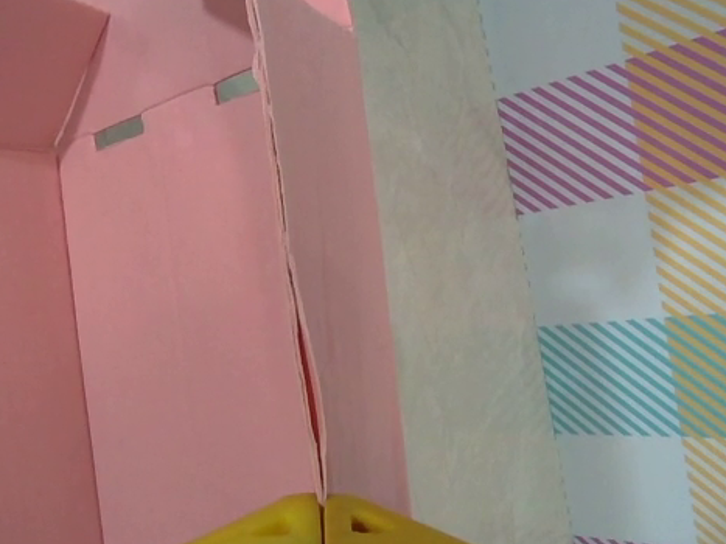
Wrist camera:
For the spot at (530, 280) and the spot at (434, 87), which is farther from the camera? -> the spot at (530, 280)
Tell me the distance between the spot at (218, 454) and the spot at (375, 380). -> 6.2 centimeters
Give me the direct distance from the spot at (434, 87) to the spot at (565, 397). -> 25.7 centimeters
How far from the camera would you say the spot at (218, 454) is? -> 15.1 centimeters
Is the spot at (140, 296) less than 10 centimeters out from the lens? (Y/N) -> N
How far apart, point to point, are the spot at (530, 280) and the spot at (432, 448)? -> 19.7 centimeters
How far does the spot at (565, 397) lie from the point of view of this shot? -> 47.7 centimeters
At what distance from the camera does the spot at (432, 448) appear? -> 32.1 centimeters
